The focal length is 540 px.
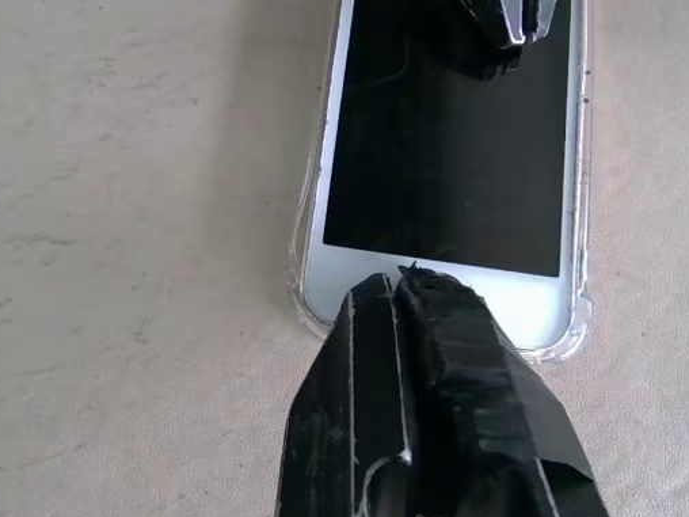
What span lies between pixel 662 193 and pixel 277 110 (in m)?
0.088

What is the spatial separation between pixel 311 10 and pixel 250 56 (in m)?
0.018

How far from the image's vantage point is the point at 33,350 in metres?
0.110

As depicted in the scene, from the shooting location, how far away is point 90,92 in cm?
12.1

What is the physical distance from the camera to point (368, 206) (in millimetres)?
112

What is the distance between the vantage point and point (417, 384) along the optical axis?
0.066 metres

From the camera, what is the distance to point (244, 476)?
0.107 meters

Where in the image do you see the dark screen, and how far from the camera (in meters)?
[457,128], 0.116 meters

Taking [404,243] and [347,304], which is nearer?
[347,304]

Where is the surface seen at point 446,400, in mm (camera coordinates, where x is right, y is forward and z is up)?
(12, 60, -16)

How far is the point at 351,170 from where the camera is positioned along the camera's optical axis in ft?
0.373

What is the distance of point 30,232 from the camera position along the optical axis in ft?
0.376

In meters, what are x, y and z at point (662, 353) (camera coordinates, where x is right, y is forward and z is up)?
(0.067, 0.113, -0.020)

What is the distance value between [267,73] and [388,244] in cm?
4.9

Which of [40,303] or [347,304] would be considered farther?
[40,303]

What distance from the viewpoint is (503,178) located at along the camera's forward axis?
0.377ft

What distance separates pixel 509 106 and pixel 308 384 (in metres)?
0.082
